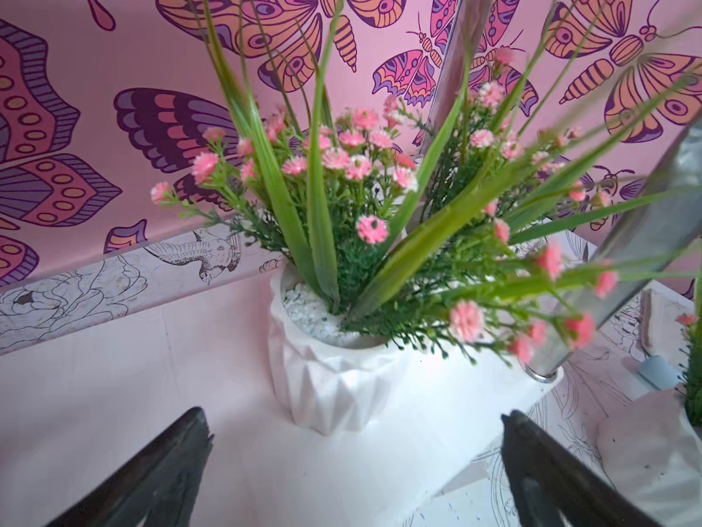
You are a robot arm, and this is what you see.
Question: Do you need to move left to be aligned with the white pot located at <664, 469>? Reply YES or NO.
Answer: NO.

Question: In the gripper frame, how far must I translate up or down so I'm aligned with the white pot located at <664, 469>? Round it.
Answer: Just 0.13 meters down.

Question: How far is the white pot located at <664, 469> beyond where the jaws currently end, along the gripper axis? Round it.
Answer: It's 0.06 meters.

